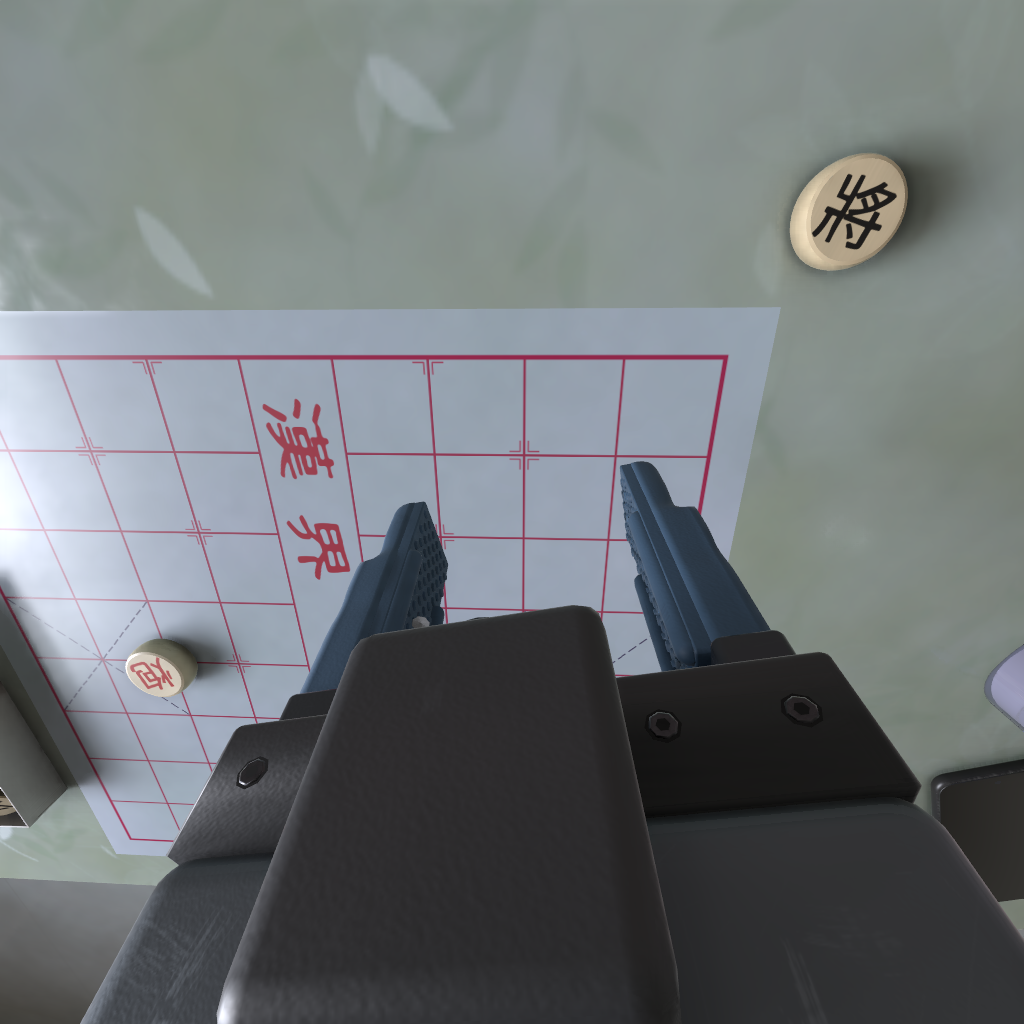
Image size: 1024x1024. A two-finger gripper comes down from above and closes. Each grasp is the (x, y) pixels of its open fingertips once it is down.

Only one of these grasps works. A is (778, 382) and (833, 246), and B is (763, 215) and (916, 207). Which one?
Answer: B

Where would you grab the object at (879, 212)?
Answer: [[836, 127], [838, 294]]

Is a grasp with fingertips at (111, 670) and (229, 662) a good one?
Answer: Yes

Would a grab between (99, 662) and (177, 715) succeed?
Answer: No

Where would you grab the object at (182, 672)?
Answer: [[127, 633], [206, 689]]

